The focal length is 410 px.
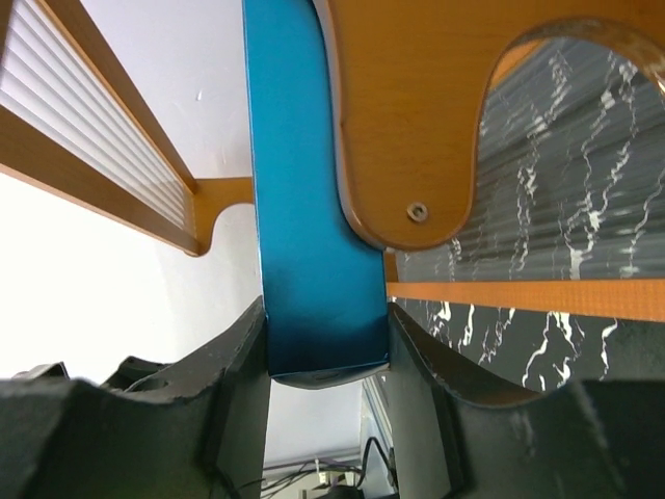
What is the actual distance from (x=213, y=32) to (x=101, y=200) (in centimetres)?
43.9

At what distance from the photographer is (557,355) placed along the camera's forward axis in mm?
288

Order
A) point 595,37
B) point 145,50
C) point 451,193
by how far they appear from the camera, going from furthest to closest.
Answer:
point 145,50
point 595,37
point 451,193

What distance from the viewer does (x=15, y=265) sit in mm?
648

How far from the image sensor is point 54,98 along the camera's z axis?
186mm

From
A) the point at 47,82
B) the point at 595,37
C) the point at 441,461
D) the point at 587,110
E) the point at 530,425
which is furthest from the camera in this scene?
the point at 587,110

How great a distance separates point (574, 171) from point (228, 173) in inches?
20.23

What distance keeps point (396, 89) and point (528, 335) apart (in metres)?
0.26

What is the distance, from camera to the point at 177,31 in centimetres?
55.2

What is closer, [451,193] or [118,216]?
[451,193]

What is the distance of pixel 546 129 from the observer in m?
0.28

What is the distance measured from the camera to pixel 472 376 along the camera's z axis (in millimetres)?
76

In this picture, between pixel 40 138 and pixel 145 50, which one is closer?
pixel 40 138

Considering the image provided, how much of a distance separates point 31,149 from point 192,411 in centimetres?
15.9

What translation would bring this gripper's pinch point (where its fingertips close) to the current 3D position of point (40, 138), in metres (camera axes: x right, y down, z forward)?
(-0.118, -0.066, 0.014)

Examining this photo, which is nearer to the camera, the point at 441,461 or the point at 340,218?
the point at 441,461

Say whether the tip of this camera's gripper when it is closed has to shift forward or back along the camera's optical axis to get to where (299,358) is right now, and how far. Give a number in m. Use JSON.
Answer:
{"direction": "back", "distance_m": 0.029}

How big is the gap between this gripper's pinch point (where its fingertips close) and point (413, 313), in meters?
0.44

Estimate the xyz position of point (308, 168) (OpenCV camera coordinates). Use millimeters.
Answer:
(-9, -26, 124)

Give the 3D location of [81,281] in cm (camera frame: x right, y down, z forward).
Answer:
(-43.0, 4.6, 68.0)

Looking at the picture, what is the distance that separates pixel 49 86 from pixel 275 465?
983mm

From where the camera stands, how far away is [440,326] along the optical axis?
48.2cm

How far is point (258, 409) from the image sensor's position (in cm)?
9.0

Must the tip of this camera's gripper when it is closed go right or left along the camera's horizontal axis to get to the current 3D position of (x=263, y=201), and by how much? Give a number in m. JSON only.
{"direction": "left", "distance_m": 0.020}

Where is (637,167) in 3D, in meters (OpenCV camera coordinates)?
(0.161, -0.046, 0.215)

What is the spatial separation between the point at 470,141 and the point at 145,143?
0.30 m

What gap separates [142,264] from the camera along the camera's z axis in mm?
689
